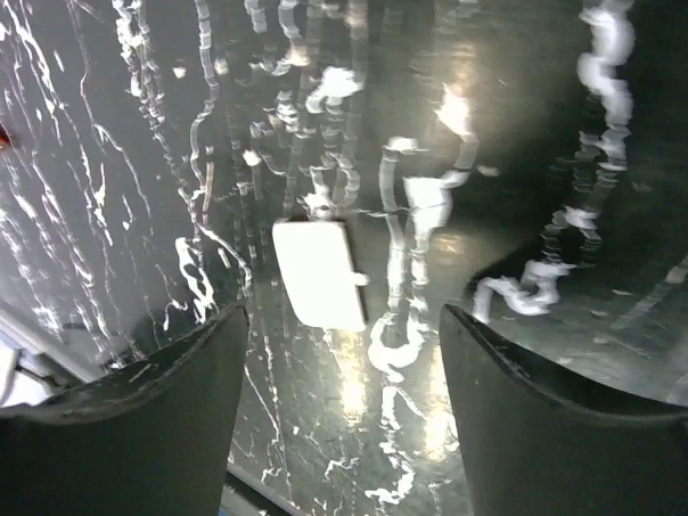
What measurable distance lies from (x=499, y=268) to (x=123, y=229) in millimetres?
238

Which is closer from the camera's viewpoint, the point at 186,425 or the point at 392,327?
the point at 186,425

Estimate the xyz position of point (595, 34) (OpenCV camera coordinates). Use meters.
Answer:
(0.058, -0.051, 0.100)

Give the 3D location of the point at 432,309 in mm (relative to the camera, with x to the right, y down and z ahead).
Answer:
(32, 19, 164)

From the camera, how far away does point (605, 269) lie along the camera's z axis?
0.398 feet

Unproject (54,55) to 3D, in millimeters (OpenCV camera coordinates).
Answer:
(-158, -110, 242)

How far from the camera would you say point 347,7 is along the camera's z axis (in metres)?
0.132

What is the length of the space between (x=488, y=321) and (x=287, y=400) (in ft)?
0.479

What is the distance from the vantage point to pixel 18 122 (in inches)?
12.12

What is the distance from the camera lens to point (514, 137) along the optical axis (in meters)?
0.121

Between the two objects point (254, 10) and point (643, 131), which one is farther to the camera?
point (254, 10)

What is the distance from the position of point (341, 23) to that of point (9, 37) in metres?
0.239

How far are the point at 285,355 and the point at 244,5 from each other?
16.3 centimetres

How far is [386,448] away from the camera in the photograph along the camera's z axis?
220 mm

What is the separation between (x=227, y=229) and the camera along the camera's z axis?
21.7 cm

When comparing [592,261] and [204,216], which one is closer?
[592,261]

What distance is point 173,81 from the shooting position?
0.634 ft

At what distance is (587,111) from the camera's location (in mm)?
108

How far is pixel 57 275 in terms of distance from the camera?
1.321ft

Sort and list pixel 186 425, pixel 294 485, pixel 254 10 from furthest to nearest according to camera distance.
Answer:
1. pixel 294 485
2. pixel 254 10
3. pixel 186 425

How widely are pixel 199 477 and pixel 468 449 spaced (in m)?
0.067

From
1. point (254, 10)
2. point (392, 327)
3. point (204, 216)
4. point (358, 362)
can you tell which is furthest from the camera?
point (204, 216)

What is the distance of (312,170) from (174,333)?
193 millimetres
